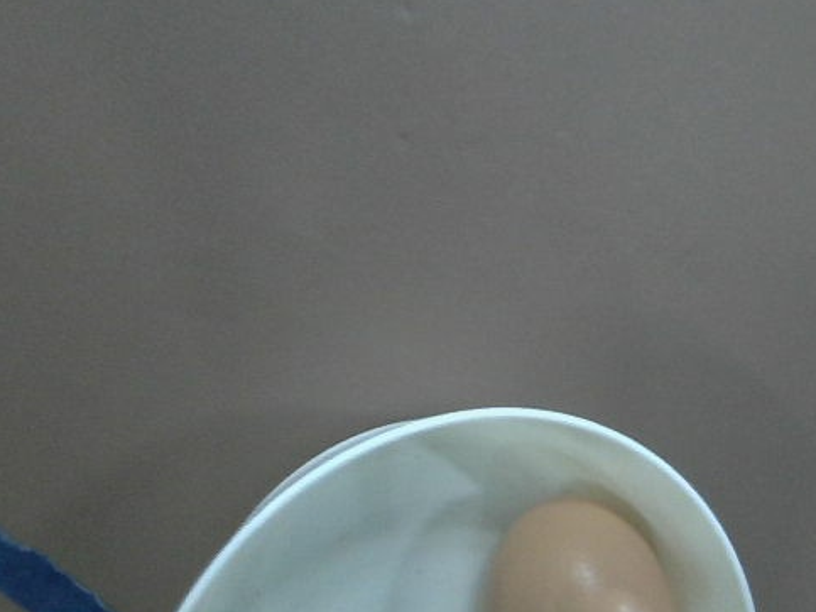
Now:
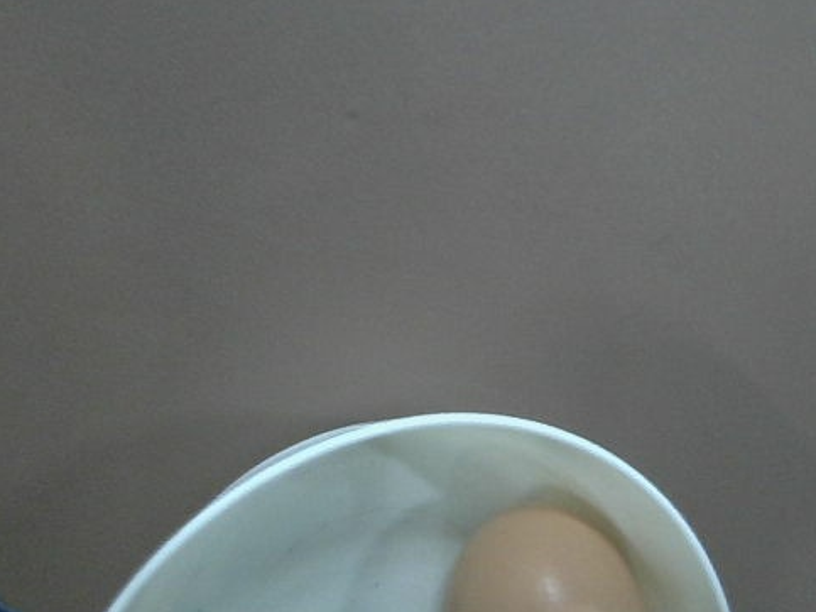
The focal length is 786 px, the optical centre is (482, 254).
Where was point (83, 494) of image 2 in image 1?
[154, 482]
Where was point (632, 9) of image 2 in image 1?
[659, 40]
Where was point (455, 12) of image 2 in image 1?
[497, 42]
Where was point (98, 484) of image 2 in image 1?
[168, 473]
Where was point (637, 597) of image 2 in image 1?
[665, 586]
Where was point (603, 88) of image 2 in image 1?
[632, 113]
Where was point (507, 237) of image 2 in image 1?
[543, 250]
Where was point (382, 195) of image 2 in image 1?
[429, 209]
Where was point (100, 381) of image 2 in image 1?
[172, 377]
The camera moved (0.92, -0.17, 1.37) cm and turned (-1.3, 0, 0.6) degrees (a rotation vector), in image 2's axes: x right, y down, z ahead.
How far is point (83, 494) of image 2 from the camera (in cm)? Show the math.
Match in image 1: (154, 482)
Lens distortion: small
Without the rotation = (154, 482) rotated by (1.3, 0, -0.6) degrees = (158, 466)
Parallax in x = 158 - 83 = 75 px
Pixels from centre = 158 - 482 = -324 px
Depth = (focal length × move right - pixels from centre × move ahead) / parallax = (786 × 0.92 - (-324) × 1.37) / 75 = (723.12 - (-443.88)) / 75 = 1167 / 75 = 15.6 cm
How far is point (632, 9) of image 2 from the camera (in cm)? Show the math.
Match in image 1: (659, 40)
Lens distortion: small
Without the rotation = (659, 40) rotated by (1.3, 0, -0.6) degrees = (658, 19)
Parallax in x = 658 - 632 = 26 px
Pixels from centre = 658 - 482 = 176 px
Depth = (focal length × move right - pixels from centre × move ahead) / parallax = (786 × 0.92 - 176 × 1.37) / 26 = (723.12 - 241.12) / 26 = 482 / 26 = 18.5 cm
